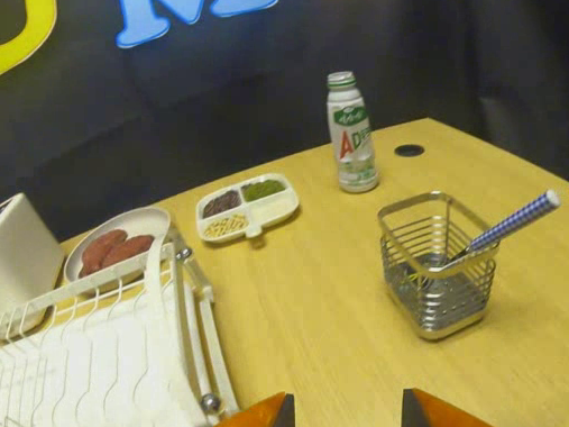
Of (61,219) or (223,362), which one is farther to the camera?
(61,219)

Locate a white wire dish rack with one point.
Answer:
(70,385)

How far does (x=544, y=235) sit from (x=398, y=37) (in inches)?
27.90

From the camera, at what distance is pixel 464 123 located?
93.6cm

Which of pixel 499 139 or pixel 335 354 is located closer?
pixel 335 354

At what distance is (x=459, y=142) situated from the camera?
0.63 m

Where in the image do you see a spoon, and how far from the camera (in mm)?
[513, 225], 204 mm

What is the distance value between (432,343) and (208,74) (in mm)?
724

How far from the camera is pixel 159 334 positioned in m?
0.19

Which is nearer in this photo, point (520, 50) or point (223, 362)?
point (223, 362)

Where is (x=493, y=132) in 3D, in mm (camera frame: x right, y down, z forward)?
(560, -277, 877)

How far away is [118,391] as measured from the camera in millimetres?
291

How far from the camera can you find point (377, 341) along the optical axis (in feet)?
0.93

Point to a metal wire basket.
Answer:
(437,279)

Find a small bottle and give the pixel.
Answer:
(351,134)

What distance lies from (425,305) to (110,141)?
2.361 ft

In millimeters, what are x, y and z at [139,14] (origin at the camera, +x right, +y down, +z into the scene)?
(-331, -494, 631)

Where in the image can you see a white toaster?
(2, 262)

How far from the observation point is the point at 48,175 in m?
0.69

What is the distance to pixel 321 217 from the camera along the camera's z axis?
0.49 metres

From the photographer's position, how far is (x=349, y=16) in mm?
756

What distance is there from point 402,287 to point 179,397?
19.8 cm
